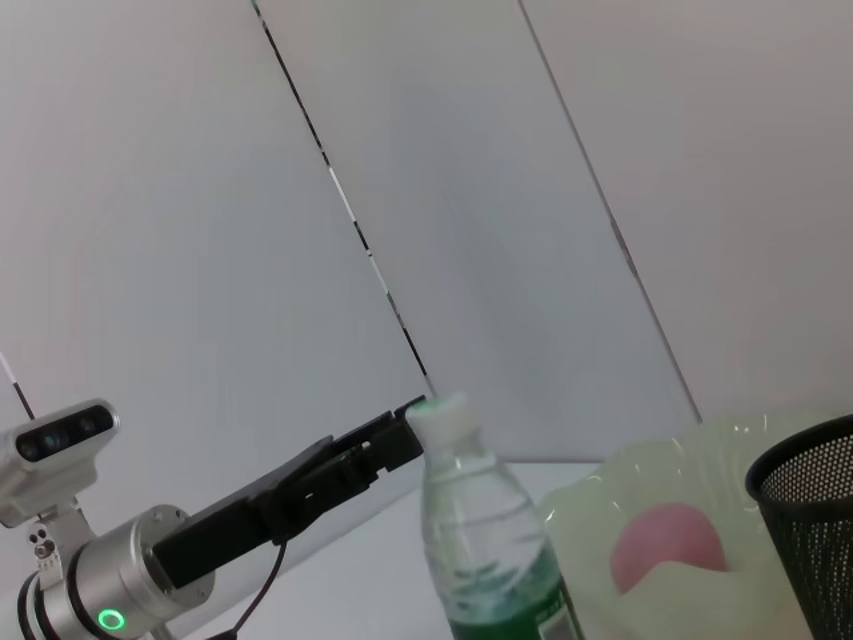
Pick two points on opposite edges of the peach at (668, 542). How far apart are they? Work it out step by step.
Actual size: about 6.4 cm
Edge pixels: (610, 555), (716, 532)
Apparent size = sqrt((716 - 610)^2 + (555 - 532)^2) = 108 px
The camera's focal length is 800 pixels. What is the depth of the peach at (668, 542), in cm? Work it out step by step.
Depth = focal length * actual size / apparent size = 800 * 6.4 / 108 = 47.4 cm
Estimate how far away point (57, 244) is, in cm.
81.1
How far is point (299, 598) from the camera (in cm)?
80.2
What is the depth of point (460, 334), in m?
0.889
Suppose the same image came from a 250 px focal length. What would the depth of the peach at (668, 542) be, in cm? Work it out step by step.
Depth = focal length * actual size / apparent size = 250 * 6.4 / 108 = 14.8 cm
